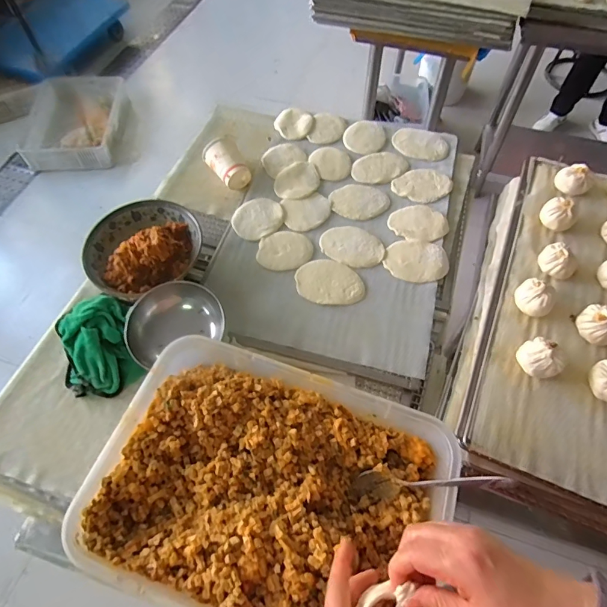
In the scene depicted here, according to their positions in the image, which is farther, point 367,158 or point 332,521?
point 367,158

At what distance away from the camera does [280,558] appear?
430mm

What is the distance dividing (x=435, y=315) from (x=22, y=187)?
2.124 meters

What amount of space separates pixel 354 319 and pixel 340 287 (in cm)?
6.2

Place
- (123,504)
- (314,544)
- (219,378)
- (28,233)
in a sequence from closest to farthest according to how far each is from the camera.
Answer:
1. (314,544)
2. (123,504)
3. (219,378)
4. (28,233)

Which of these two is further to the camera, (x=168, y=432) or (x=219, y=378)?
(x=219, y=378)

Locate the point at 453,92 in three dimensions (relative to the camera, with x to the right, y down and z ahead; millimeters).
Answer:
(872, -1229, 2421)

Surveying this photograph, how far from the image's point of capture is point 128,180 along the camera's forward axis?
197.5cm

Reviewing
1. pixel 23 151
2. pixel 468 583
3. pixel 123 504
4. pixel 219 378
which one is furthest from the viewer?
pixel 23 151

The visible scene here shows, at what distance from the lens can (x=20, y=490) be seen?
1.895 ft

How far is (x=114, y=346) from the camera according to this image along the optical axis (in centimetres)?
63.5

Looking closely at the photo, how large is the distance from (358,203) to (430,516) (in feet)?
1.849

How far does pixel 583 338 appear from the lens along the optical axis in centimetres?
62.9

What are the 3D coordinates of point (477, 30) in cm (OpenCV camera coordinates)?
(49.7, -77.6, 118.4)

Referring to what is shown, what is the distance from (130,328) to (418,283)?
47.4 centimetres

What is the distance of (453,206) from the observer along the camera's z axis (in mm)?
823

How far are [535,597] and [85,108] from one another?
2554 millimetres

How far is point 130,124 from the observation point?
2240 mm

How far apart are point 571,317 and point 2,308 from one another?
192.0 cm

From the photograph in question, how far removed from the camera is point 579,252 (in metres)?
0.723

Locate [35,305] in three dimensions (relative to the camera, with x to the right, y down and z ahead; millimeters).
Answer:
(-1081, 7, 1679)

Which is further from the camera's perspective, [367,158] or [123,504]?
[367,158]

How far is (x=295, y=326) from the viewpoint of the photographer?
0.693m
